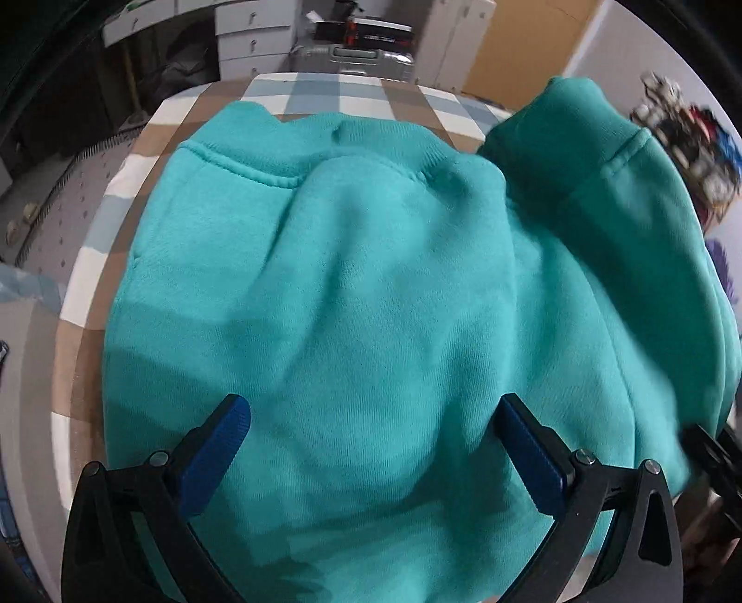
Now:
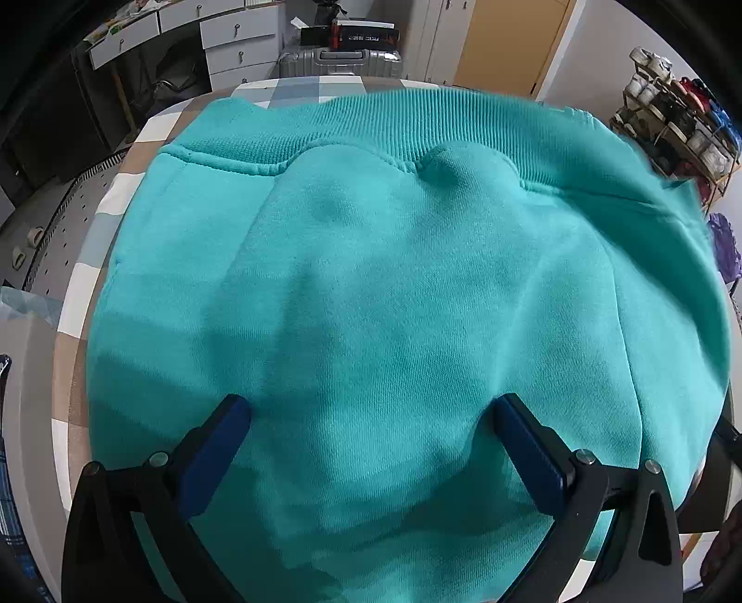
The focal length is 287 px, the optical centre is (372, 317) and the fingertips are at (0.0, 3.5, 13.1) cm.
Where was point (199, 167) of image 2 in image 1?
[219, 168]
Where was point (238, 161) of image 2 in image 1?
[257, 169]
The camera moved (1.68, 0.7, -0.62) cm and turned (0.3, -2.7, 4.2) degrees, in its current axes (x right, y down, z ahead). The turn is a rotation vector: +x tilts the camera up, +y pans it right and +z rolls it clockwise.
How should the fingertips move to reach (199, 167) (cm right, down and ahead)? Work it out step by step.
Same point in image 1: (219, 168)
Lens distortion: too large to triangulate
Estimated depth ≈ 21.2 cm
Right of the camera ≈ -16.7 cm
Down from the camera ≈ -14.5 cm
Offset = (right, down, depth) - fingertips = (-16.7, -14.5, 21.2) - (0.0, 3.5, 13.1) = (-16.7, -18.0, 8.1) cm
Would the fingertips close on that exact spot? no
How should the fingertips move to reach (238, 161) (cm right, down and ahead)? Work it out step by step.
Same point in image 1: (257, 169)
Lens distortion: too large to triangulate
Estimated depth ≈ 15.5 cm
Right of the camera ≈ -8.9 cm
Down from the camera ≈ -10.4 cm
Offset = (right, down, depth) - fingertips = (-8.9, -10.4, 15.5) - (0.0, 3.5, 13.1) = (-8.9, -13.9, 2.4) cm
Would the fingertips close on that exact spot? no
